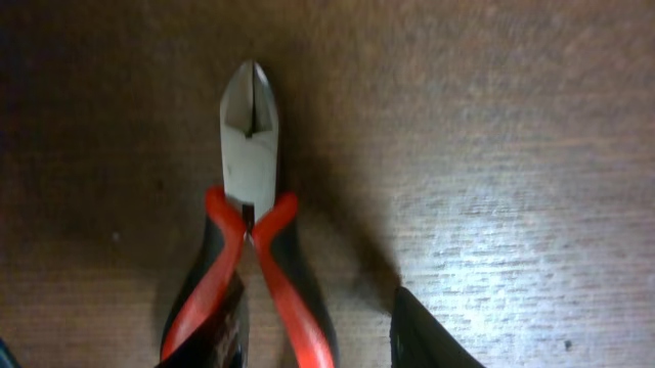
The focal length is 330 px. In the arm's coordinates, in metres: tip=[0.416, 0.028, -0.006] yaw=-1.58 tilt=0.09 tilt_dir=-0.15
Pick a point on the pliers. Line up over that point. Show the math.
Pliers: at (249, 215)
Where the gripper would land: (323, 304)
Gap right in the picture ~ -0.019 m
Gap up in the picture ~ 0.029 m
Picture right, in the arm's axes = (cos(yaw), sin(yaw)) = (cos(-1.58), sin(-1.58)) = (-0.009, -1.000)
Picture up, in the arm's axes = (-sin(yaw), cos(yaw)) = (1.000, -0.009)
Move = gap right * picture right + gap up * picture up = -0.019 * (-0.009, -1.000) + 0.029 * (1.000, -0.009) = (0.029, 0.019) m
Goal = tip + move = (0.416, 0.028) + (0.029, 0.019) = (0.445, 0.047) m
Length of the move = sqrt(0.029**2 + 0.019**2) = 0.035 m
Already lined up (within 0.02 m)? 0.035 >= 0.02, so no
